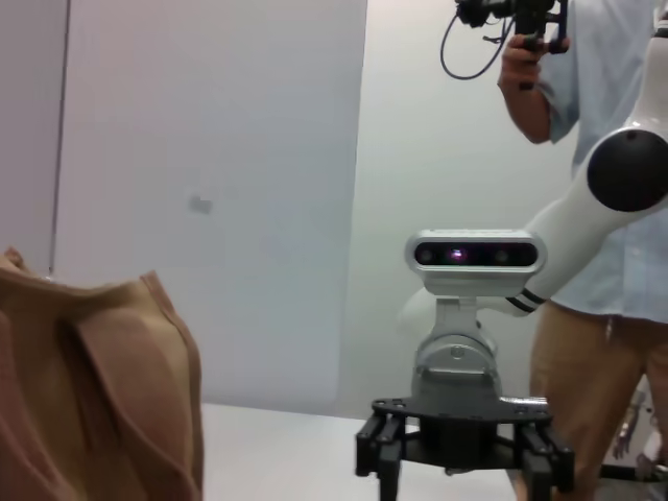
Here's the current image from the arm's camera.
Question: Tell me the distance between the camera and the spot at pixel column 48, row 185.
Answer: Around 84.8 centimetres.

Question: I need to know if the spot at pixel column 476, row 143 is closer than 80 centimetres to the camera. Reply YES or NO.
Answer: NO

Question: Where along the depth axis is the spot at pixel column 158, row 56, counting from the camera?
Answer: The depth is 84.9 centimetres.

Question: distance the spot at pixel column 476, row 143 and the spot at pixel column 48, row 185
Answer: It's about 122.5 centimetres.

Question: Give me the depth of the spot at pixel column 327, row 36.
Answer: About 82.6 centimetres.

Question: What's the distance from my viewpoint to the spot at pixel column 272, row 333?
Answer: Depth: 83.9 centimetres.

